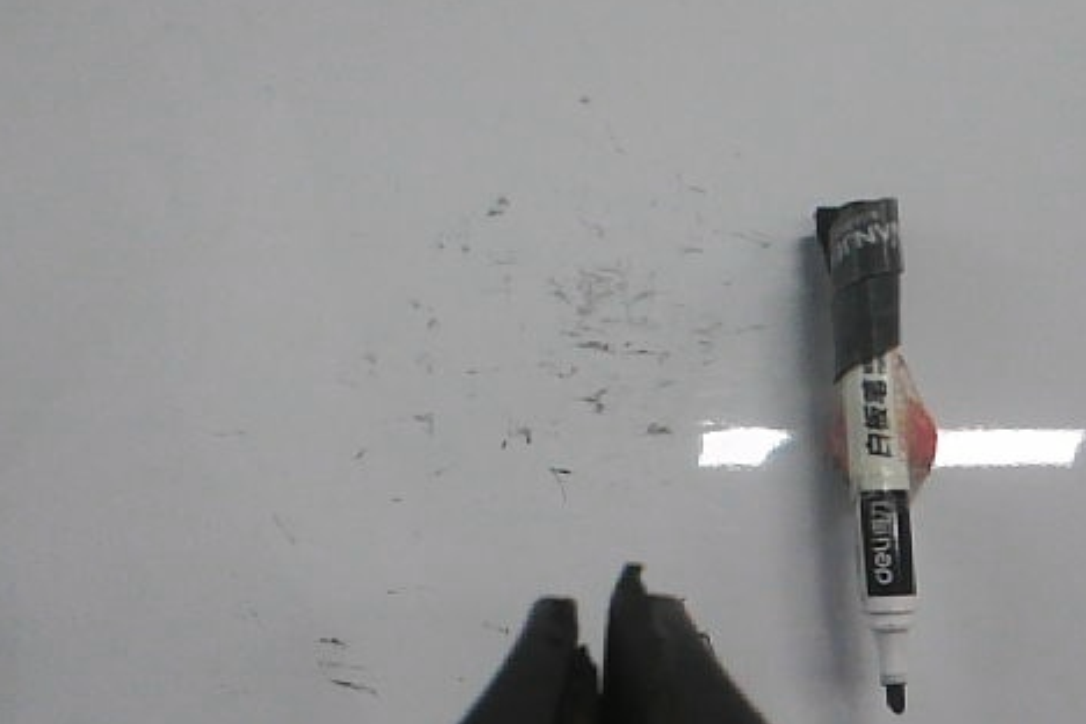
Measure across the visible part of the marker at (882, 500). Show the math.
True span ~ 13.7 cm
Edge pixels: (855, 202), (902, 710)
Span in pixels = sqrt((902 - 855)**2 + (710 - 202)**2) = 510 px
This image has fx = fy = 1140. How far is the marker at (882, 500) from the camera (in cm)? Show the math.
Depth = focal length * true span / span in pixels = 1140 * 13.7 / 510 = 30.6 cm
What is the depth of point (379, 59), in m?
0.34
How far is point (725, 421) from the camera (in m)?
0.33
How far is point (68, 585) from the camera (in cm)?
32.6
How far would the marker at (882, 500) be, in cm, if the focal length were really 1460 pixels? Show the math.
Depth = focal length * true span / span in pixels = 1460 * 13.7 / 510 = 39.2 cm
